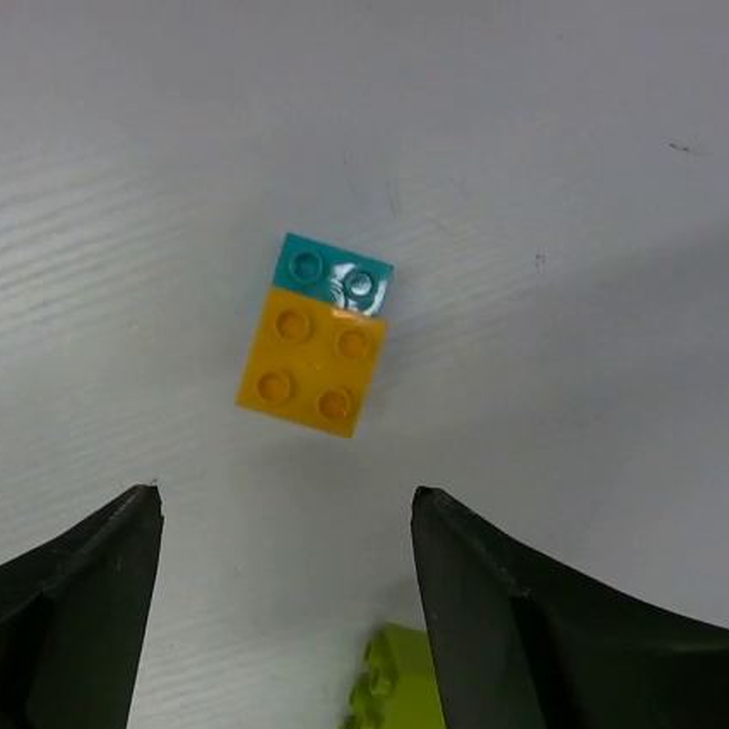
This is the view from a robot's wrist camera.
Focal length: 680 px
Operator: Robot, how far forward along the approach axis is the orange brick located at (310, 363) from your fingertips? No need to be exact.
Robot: 38 mm
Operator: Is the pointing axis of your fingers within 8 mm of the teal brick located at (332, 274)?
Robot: no
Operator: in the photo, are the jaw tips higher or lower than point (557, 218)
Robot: lower
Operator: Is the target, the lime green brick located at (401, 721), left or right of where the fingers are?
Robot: right
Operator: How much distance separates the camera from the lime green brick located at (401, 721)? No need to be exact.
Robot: 193 mm
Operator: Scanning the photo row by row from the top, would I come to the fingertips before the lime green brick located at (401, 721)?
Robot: yes
